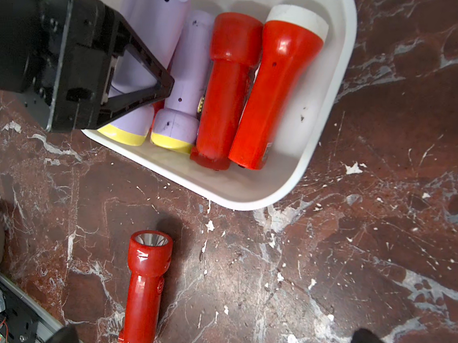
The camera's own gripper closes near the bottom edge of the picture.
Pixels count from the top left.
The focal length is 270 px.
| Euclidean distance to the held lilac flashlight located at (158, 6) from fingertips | 0.204 meters. |
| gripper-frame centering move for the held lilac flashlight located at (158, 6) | 0.039 meters to the left; 0.106 meters up. |
